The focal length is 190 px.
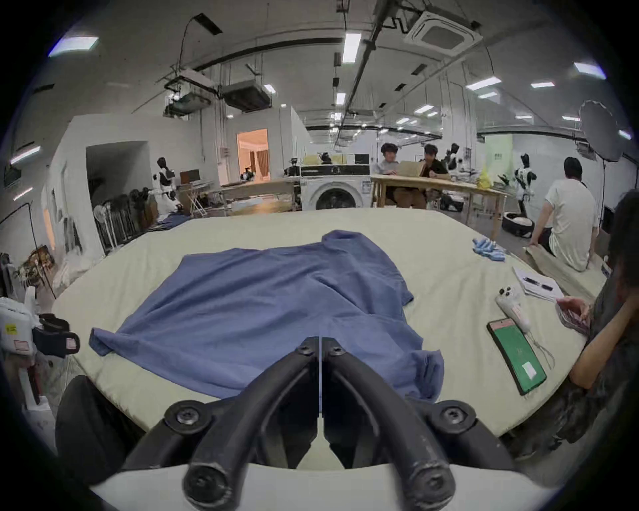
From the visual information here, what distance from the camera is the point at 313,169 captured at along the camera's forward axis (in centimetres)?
143.0

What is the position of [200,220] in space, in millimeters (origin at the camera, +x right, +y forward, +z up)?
(-821, 1128, 246)

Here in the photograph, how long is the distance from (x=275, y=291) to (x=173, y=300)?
24.5 centimetres

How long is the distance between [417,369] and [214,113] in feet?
23.11

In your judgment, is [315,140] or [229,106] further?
[315,140]

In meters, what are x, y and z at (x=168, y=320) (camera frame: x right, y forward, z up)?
(-0.306, 0.288, -0.132)

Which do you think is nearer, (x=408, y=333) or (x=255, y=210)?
(x=408, y=333)

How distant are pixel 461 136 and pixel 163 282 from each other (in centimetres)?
737.2

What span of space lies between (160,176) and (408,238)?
13.743ft

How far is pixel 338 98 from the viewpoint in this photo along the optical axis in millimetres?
5241

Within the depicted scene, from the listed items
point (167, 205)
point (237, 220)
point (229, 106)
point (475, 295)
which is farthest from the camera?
point (229, 106)

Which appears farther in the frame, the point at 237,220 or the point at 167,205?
the point at 167,205

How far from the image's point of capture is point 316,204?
1573 millimetres

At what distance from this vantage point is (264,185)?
5.038 ft

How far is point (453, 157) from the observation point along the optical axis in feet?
9.88

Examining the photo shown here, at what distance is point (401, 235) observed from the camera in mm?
683

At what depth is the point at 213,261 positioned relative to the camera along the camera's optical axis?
49.6 centimetres

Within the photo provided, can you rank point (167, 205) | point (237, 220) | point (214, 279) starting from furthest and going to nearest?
point (167, 205) > point (237, 220) > point (214, 279)

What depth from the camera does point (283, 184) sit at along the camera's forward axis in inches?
62.31

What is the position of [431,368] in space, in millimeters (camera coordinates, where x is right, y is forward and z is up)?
(118, 154, -119)

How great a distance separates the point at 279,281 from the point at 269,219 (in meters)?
0.66

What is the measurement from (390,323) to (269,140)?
667.4cm

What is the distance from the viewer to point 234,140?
5255 millimetres
